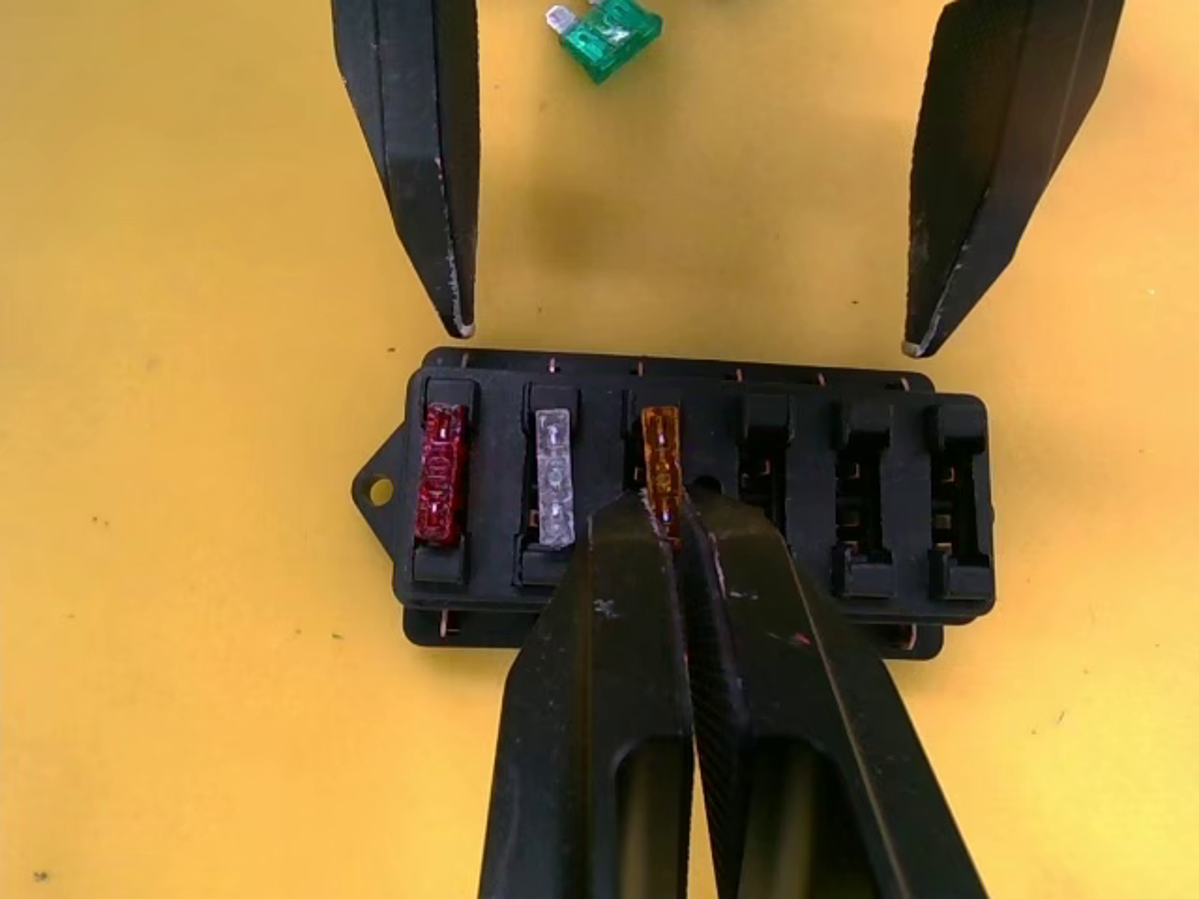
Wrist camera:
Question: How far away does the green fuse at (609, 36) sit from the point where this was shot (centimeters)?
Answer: Around 14.3 centimeters.

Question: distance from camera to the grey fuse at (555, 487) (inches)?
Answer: The camera is 4.0 inches from the grey fuse at (555, 487).

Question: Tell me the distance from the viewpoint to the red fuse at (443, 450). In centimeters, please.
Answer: I'd say 10.1 centimeters.

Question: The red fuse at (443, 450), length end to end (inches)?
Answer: 0.8 inches, roughly.

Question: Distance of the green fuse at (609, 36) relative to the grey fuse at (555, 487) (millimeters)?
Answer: approx 97 millimeters

